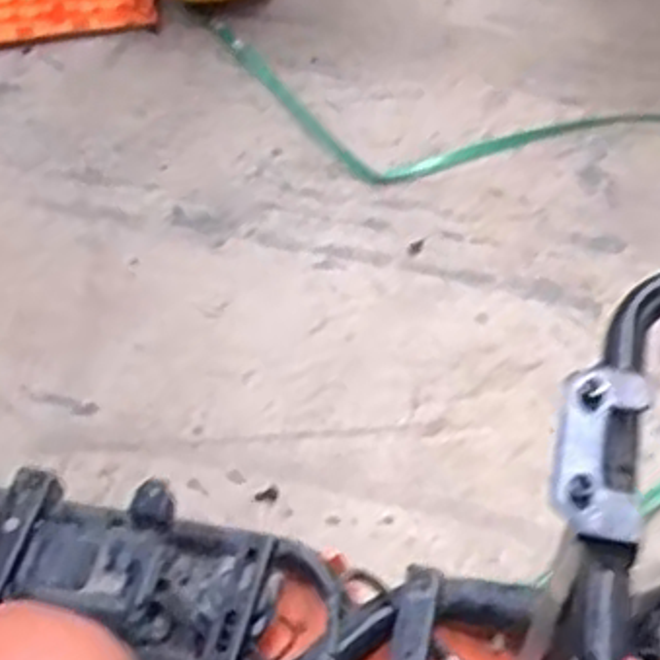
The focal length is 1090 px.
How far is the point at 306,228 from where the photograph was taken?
131.2 cm

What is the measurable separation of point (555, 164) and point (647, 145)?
12.1 cm

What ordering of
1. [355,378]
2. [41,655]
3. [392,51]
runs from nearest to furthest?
[41,655], [355,378], [392,51]

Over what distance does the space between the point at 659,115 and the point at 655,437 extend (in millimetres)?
481

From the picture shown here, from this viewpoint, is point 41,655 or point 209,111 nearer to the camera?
point 41,655

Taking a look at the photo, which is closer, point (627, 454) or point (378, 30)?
point (627, 454)

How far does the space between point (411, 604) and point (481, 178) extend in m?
0.736

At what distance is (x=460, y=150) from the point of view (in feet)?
4.570

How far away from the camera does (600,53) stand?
4.770 ft

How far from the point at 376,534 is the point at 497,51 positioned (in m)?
0.743

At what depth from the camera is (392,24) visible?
5.023ft

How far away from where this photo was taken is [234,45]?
1.508 metres

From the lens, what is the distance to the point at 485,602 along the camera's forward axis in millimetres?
751

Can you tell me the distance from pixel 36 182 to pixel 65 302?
19.1 centimetres

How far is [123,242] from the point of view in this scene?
4.297ft

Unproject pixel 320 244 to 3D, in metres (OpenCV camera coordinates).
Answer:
(-0.011, -0.105, 1.304)

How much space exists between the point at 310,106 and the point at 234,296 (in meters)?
0.331

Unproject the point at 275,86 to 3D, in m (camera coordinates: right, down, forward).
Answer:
(-0.075, -0.334, 1.463)

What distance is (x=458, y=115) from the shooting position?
1.420m

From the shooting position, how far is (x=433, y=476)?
111.4cm

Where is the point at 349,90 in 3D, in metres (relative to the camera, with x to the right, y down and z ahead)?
(0.026, -0.327, 1.451)

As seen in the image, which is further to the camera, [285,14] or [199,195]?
[285,14]

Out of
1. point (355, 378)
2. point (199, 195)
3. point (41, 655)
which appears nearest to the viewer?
point (41, 655)
